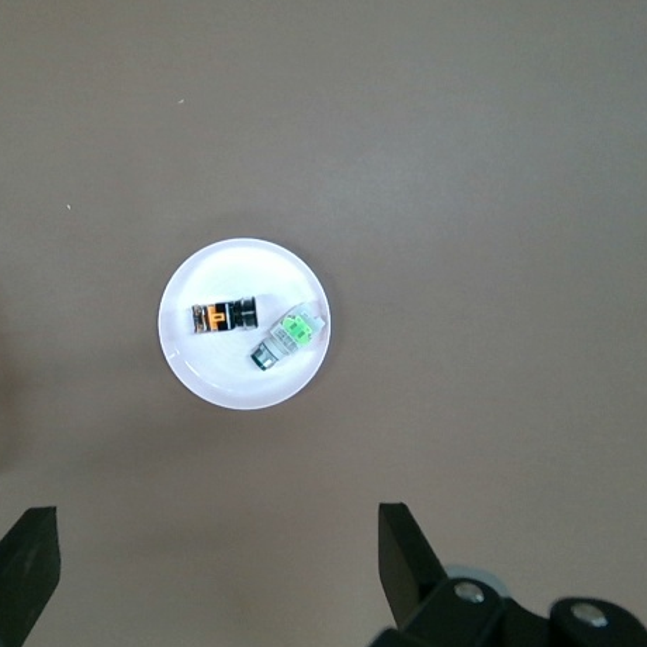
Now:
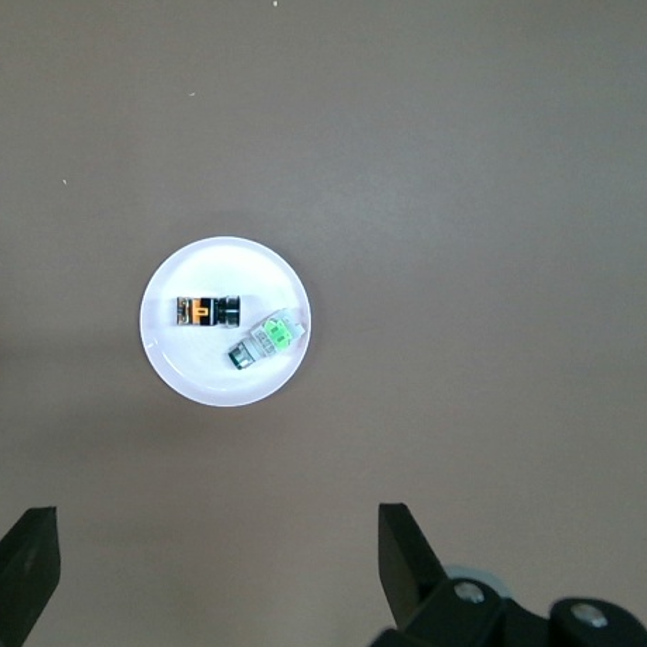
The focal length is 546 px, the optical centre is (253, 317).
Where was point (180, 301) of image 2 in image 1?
[196, 309]
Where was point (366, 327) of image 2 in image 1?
[387, 311]
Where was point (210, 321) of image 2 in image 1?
[227, 325]
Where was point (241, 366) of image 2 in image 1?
[265, 366]
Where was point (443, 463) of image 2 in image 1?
[486, 441]
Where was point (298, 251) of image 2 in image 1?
[308, 243]
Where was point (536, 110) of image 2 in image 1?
[538, 62]
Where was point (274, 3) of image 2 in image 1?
out of view
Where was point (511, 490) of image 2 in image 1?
[562, 461]
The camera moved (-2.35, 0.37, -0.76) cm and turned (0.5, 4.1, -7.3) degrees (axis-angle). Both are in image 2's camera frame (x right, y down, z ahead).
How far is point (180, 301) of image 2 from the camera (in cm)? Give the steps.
In image 1: (196, 309)
Lens distortion: small
With the camera's turn undone = (196, 309) rotated by (-0.5, -4.1, 7.3) degrees = (157, 304)
Disparity in x = 157 - 180 = -23 px
Pixels from centre = 157 - 253 = -96 px
Depth = (focal length * move right - pixels from centre * move ahead) / disparity = (546 * (-2.35) - (-96) * (-0.76)) / (-23) = (-1283.1 - 72.96) / (-23) = -1356.06 / (-23) = 59.0 cm
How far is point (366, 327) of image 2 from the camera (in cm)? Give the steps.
In image 1: (387, 311)
Lens distortion: small
With the camera's turn undone = (387, 311) rotated by (-0.5, -4.1, 7.3) degrees = (346, 330)
Disparity in x = 346 - 366 = -20 px
Pixels from centre = 346 - 253 = 93 px
Depth = (focal length * move right - pixels from centre * move ahead) / disparity = (546 * (-2.35) - 93 * (-0.76)) / (-20) = (-1283.1 - (-70.68)) / (-20) = -1212.42 / (-20) = 60.6 cm
